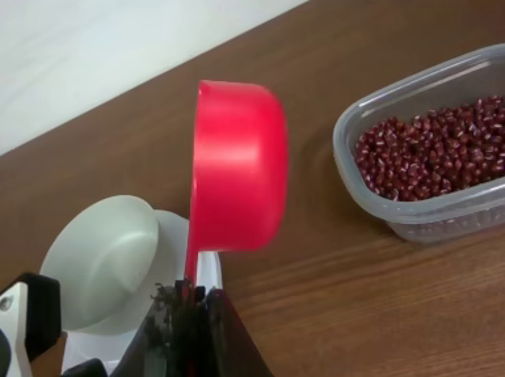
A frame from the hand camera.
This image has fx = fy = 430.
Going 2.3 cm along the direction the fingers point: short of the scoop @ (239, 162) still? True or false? false
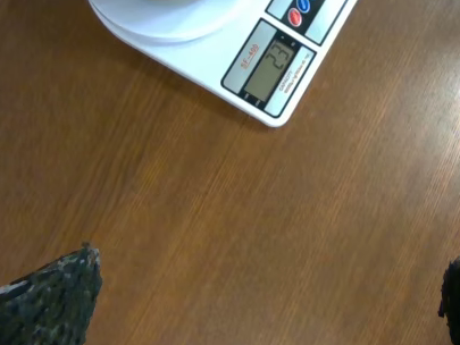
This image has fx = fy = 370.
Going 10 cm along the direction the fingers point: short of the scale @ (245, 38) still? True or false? true
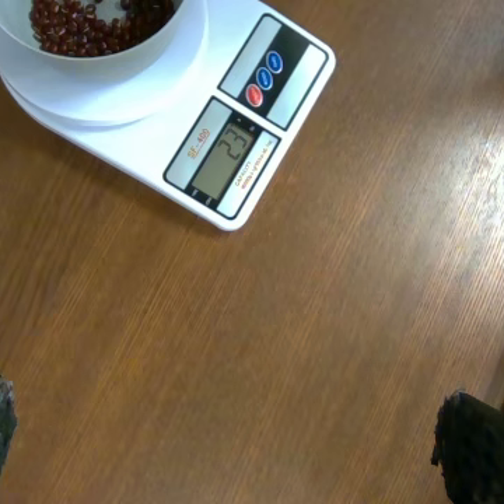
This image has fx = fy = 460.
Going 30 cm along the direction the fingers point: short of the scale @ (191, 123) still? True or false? false
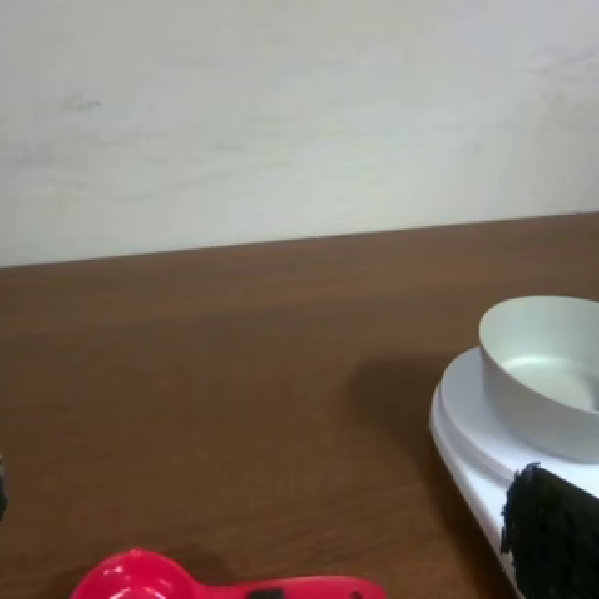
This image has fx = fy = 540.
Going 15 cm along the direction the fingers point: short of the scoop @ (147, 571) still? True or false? false
